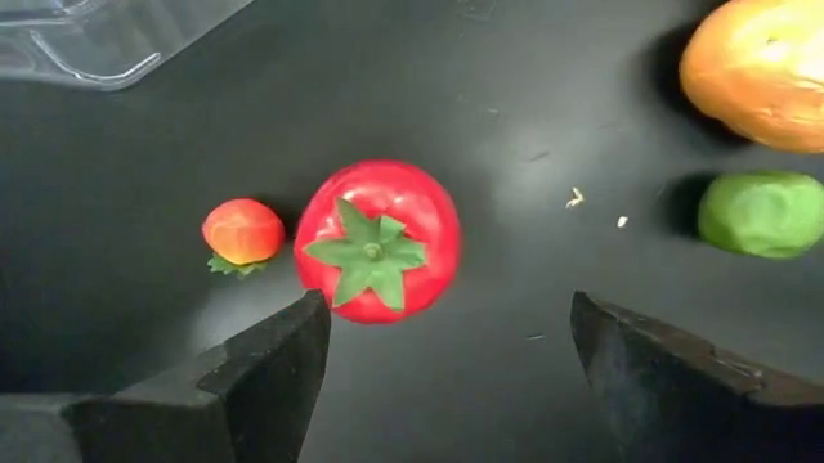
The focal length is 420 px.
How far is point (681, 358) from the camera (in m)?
0.069
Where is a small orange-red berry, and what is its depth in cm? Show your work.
Location: (242, 232)
Opposite edges: (207, 243), (283, 229)
Size in the image = √((283 - 207)² + (243 - 229)²) = 77 px
Actual size ≈ 3.2 cm
Distance = focal length · actual size / size in the image = 420 · 3.2 / 77 = 17.5 cm
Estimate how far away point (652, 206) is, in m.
0.224
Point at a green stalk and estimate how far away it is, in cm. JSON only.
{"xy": [375, 241], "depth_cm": 15.3}
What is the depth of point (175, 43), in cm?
19.1
